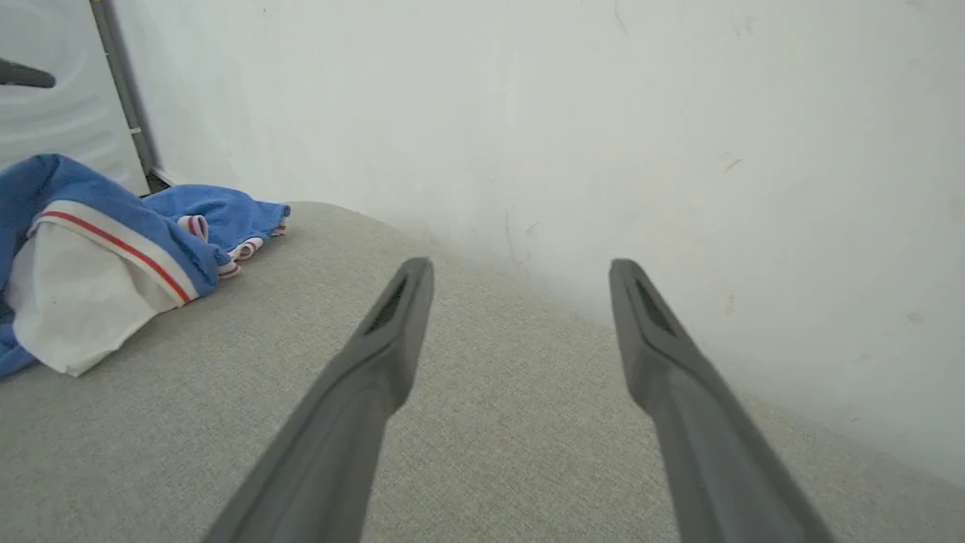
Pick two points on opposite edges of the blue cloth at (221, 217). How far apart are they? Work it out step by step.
Physical size: about 12.1 cm
Edges: (150, 195), (272, 233)
Size in pixels = sqrt((272 - 150)^2 + (233 - 195)^2) = 128 px
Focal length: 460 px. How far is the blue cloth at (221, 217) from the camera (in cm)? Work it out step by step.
Distance from the camera = focal length * physical size / size in pixels = 460 * 12.1 / 128 = 43.5 cm
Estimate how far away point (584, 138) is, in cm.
44.9
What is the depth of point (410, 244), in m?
0.498
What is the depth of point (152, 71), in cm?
117.4
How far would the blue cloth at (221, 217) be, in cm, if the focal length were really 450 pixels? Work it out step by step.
Distance from the camera = focal length * physical size / size in pixels = 450 * 12.1 / 128 = 42.5 cm
